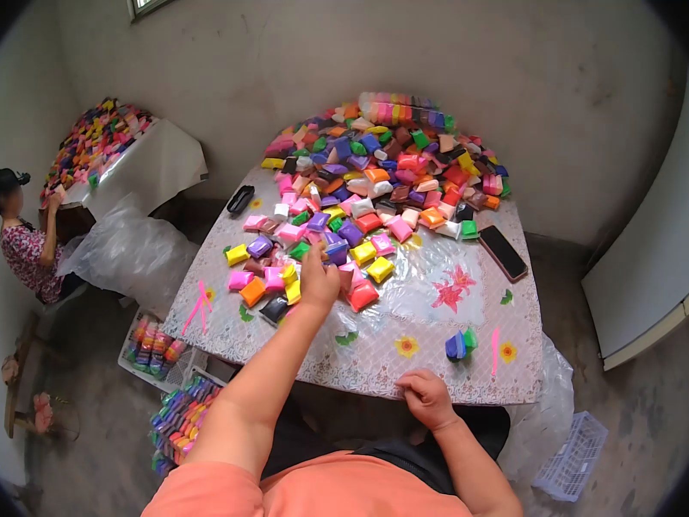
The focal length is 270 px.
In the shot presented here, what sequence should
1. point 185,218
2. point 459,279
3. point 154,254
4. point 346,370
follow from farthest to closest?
point 185,218
point 154,254
point 459,279
point 346,370

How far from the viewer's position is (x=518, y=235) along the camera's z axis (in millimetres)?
683

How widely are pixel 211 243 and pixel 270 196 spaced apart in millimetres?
236

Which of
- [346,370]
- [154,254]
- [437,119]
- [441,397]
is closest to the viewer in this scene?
[441,397]

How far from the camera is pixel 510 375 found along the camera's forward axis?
45.1cm

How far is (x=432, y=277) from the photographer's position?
602 mm

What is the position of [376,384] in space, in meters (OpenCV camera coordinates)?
(0.062, 0.243, 0.468)

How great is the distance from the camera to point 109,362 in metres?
1.137

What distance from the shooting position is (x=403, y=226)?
67.2cm

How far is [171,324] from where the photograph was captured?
55.6cm

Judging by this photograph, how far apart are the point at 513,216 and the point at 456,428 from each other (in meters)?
0.661

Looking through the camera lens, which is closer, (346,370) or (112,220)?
(346,370)

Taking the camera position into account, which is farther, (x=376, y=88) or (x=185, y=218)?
(x=185, y=218)

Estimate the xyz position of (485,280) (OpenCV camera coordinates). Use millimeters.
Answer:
(348, 54, 587)

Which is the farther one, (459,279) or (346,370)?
(459,279)

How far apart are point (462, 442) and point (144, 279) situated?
4.131 ft

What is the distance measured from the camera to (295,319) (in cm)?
38.9

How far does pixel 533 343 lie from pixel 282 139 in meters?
1.036

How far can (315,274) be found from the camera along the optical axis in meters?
0.455

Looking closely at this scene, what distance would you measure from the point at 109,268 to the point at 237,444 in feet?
3.591

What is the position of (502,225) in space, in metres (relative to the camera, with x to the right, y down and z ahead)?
(0.477, -0.101, 0.694)

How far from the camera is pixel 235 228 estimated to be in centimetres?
72.9

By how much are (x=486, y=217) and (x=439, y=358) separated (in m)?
0.454
